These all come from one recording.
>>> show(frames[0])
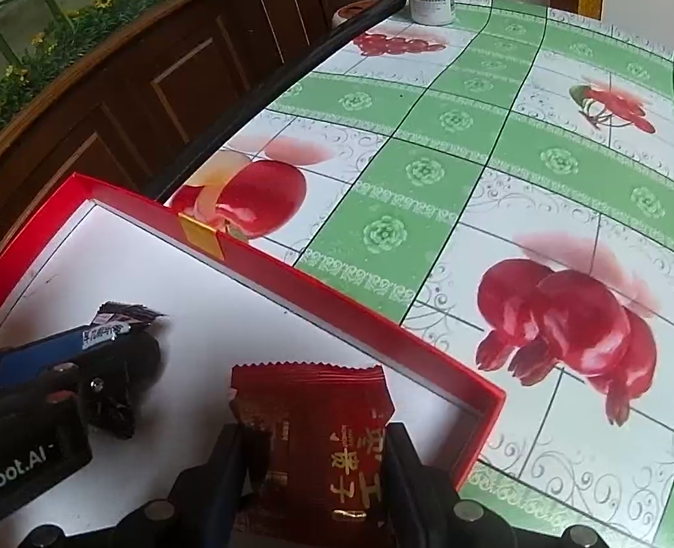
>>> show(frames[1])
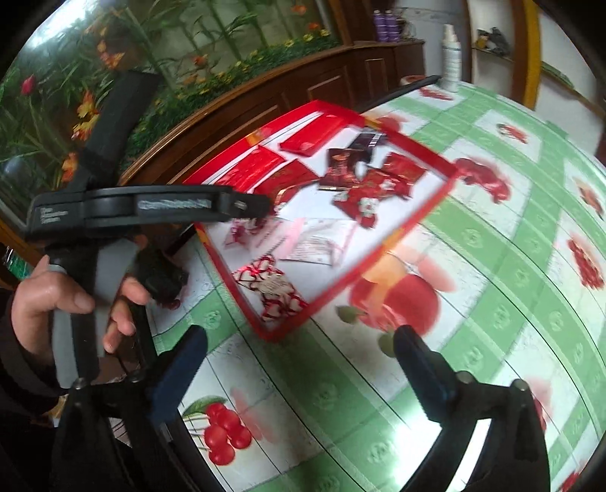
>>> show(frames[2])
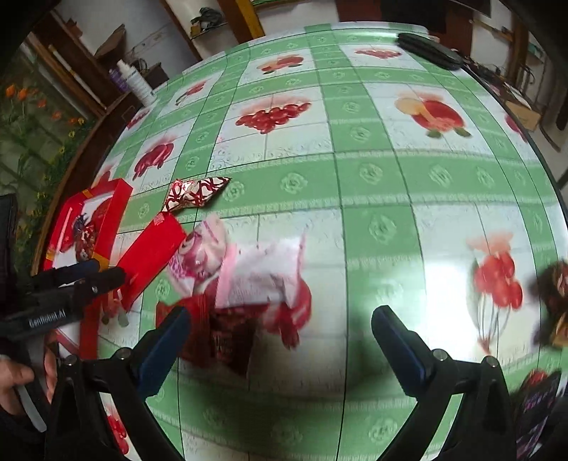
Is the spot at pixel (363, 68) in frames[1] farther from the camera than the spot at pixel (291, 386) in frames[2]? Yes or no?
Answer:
Yes.
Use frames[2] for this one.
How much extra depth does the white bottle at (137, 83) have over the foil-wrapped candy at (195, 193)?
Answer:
Approximately 161 mm.
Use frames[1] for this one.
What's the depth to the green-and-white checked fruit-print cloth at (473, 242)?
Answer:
Approximately 174 mm.
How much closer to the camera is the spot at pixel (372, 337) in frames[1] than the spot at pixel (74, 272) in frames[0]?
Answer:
30 mm.
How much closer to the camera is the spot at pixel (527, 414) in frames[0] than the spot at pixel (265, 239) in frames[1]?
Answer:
105 mm.
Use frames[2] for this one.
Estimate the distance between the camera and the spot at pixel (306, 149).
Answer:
Approximately 194 mm.
